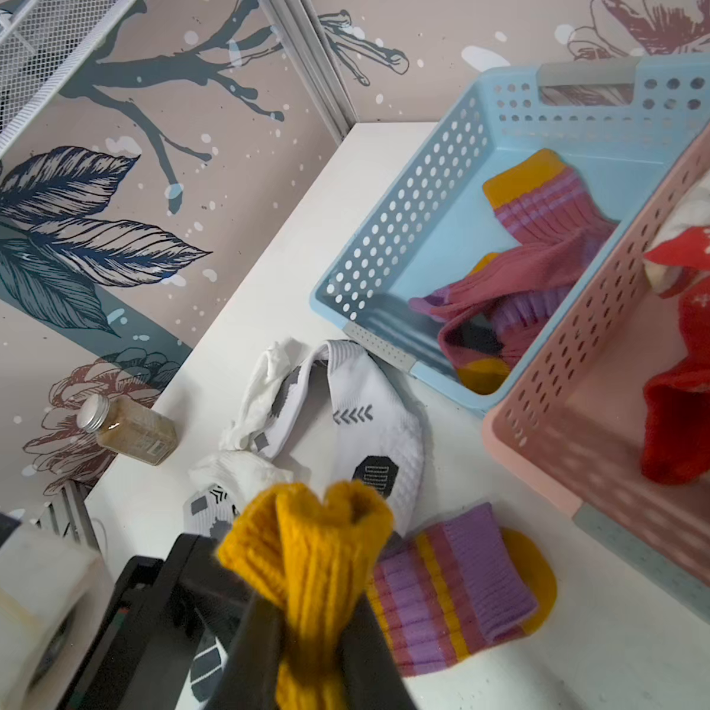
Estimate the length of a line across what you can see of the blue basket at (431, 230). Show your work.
Physical span: about 29.9 cm
Edge pixels: (393, 364), (619, 59)
Apparent span = sqrt((619 - 393)^2 + (364 - 59)^2) = 380 px
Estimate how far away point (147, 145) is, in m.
0.548
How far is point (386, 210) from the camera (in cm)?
41.2
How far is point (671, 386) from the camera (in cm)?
23.6
